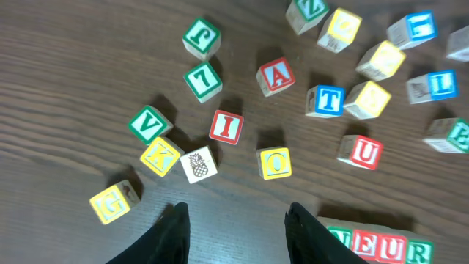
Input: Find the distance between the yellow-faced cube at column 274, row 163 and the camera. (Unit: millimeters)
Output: Looking through the camera, the yellow-faced cube at column 274, row 163 is about 246 millimetres away.
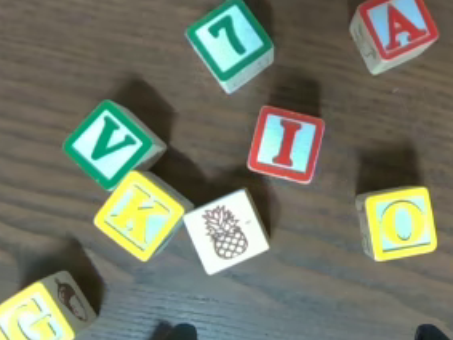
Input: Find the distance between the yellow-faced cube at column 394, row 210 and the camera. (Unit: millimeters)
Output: Looking through the camera, the yellow-faced cube at column 394, row 210 is about 237 millimetres away.
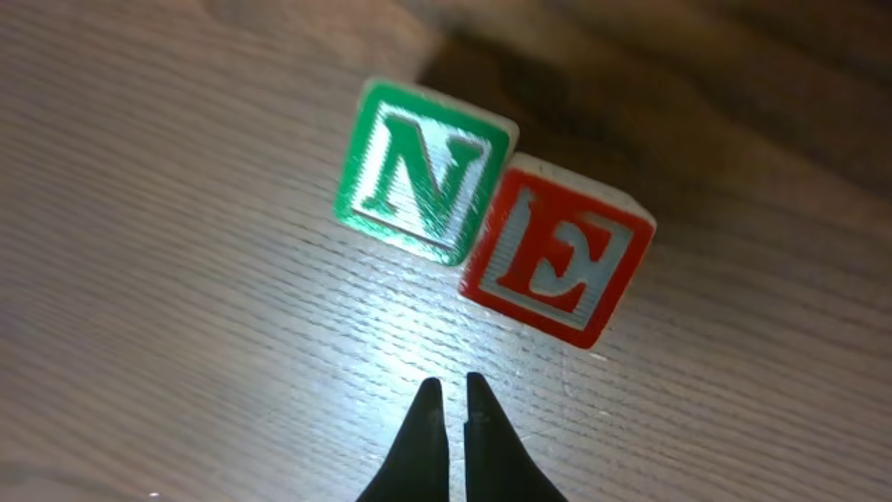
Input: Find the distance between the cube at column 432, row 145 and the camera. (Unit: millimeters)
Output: Looking through the camera, the cube at column 432, row 145 is about 85 millimetres away.
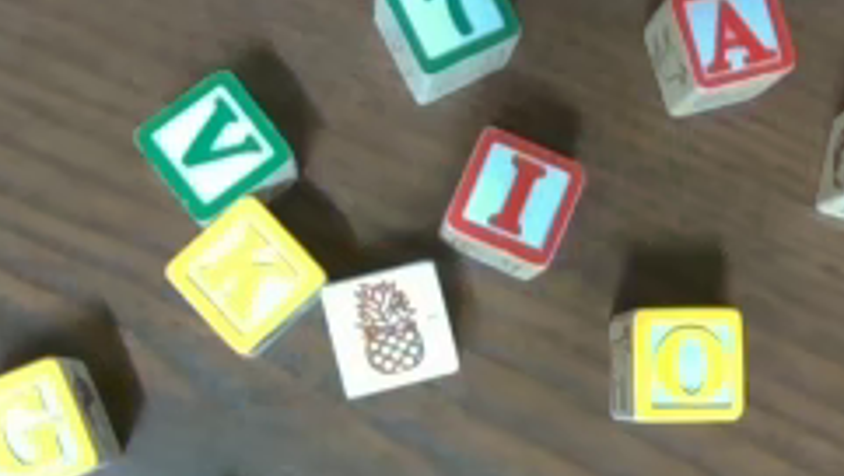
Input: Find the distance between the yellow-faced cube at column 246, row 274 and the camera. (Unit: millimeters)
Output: Looking through the camera, the yellow-faced cube at column 246, row 274 is about 291 millimetres away.
